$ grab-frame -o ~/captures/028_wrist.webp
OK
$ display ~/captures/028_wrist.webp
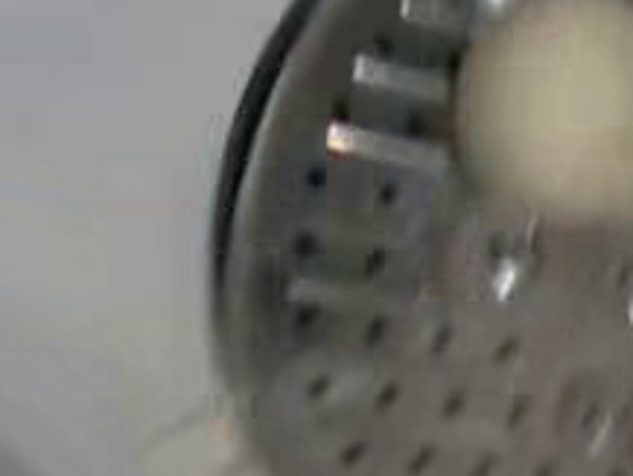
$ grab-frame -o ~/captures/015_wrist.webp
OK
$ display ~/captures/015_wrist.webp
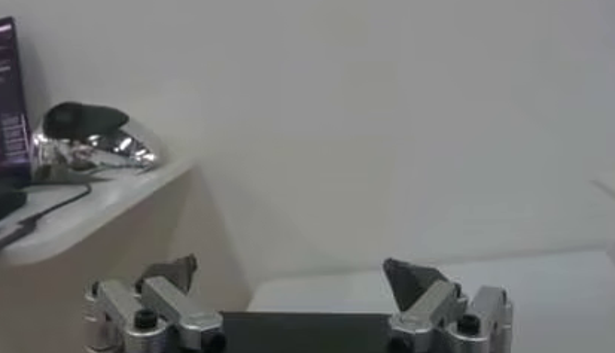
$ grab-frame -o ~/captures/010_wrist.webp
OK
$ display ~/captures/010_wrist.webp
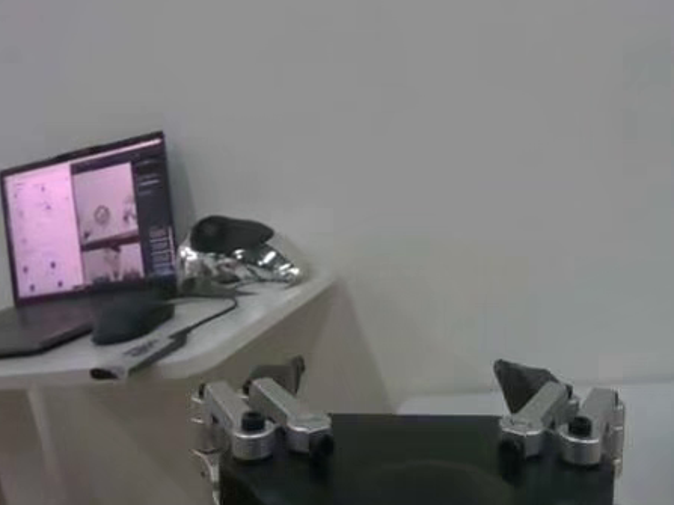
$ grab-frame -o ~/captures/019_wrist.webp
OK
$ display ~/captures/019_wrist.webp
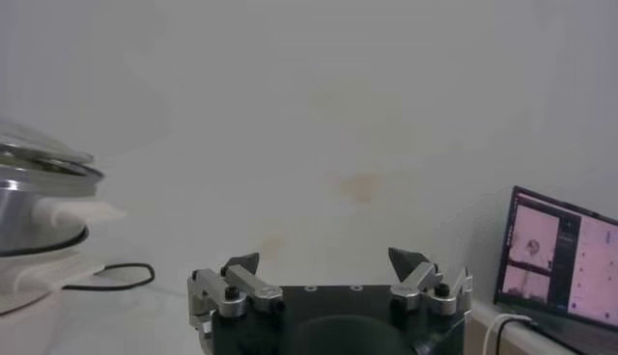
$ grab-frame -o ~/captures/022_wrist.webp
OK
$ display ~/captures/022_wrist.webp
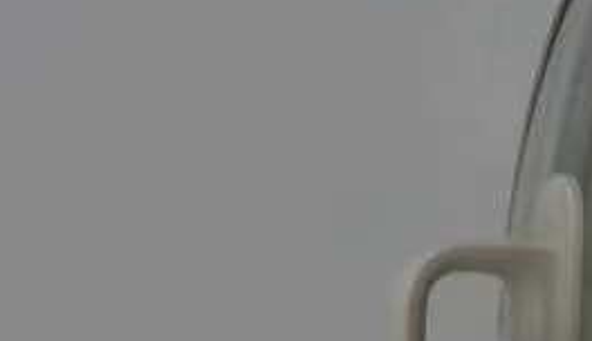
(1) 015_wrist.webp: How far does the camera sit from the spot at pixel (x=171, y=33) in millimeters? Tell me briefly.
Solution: Depth: 687 millimetres.
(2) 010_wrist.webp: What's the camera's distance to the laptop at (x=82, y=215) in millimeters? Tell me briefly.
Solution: 836 millimetres from the camera.
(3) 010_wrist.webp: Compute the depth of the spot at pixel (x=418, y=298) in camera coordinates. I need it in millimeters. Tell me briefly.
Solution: Approximately 712 millimetres.
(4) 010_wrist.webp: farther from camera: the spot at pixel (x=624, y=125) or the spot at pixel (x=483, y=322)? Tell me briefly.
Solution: It's the spot at pixel (x=483, y=322).
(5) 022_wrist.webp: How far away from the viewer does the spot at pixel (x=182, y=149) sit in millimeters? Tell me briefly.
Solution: 494 millimetres.
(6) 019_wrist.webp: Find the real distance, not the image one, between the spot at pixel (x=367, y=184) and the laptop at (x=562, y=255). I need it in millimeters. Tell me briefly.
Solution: About 454 millimetres.
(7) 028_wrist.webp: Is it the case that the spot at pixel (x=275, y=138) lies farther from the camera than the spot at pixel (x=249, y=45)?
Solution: No.
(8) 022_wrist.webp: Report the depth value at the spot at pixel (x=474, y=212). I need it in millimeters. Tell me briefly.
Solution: I'd say 497 millimetres.
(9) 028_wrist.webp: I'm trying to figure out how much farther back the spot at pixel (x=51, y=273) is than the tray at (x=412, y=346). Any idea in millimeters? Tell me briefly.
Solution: 125 millimetres farther.
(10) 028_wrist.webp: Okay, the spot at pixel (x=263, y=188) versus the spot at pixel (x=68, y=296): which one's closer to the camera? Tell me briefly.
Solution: The spot at pixel (x=263, y=188), by the look of it.
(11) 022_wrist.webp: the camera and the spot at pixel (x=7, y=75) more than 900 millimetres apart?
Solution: No.
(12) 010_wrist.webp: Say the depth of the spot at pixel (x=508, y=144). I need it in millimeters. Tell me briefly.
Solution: Roughly 638 millimetres.
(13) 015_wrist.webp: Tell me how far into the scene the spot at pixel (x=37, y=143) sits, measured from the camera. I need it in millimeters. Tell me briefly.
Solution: 667 millimetres or so.
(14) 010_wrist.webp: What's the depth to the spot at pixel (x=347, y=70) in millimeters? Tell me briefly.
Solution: Roughly 692 millimetres from the viewpoint.
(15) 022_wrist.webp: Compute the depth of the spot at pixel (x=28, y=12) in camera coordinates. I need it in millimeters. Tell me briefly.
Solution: Depth: 500 millimetres.
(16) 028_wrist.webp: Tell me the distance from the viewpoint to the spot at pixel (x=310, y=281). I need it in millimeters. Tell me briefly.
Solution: I'd estimate 325 millimetres.
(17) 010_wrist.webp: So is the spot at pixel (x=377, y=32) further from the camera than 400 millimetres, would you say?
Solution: Yes.
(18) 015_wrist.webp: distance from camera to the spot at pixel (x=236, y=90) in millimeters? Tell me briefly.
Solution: 695 millimetres or so.
